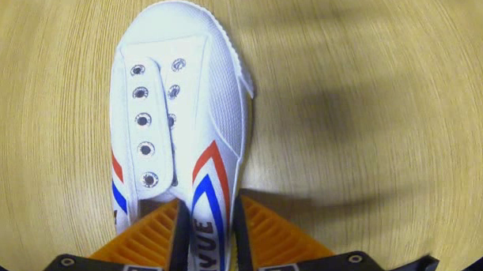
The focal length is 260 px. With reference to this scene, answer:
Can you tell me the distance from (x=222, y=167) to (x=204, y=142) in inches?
0.72

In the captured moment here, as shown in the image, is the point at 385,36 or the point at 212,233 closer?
the point at 212,233

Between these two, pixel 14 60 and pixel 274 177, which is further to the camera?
pixel 14 60

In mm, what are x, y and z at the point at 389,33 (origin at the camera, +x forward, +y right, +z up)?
(167, 121, 86)

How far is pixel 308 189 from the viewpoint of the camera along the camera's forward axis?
16.4cm

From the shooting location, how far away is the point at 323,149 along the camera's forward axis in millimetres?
165

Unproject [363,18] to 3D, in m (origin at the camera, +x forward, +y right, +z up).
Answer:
(0.171, 0.101, 0.101)

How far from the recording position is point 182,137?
13.9 centimetres

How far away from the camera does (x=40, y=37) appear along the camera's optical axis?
8.33 inches

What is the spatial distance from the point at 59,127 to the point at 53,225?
0.355 feet

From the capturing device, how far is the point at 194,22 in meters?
0.144

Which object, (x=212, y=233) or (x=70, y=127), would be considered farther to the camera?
(x=70, y=127)

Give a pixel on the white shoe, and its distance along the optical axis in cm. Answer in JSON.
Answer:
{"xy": [178, 109], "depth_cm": 14.1}

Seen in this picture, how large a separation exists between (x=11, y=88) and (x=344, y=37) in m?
0.346

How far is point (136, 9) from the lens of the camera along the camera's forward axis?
198 millimetres

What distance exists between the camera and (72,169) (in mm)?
183

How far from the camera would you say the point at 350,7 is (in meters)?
0.173

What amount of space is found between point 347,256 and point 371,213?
0.088m
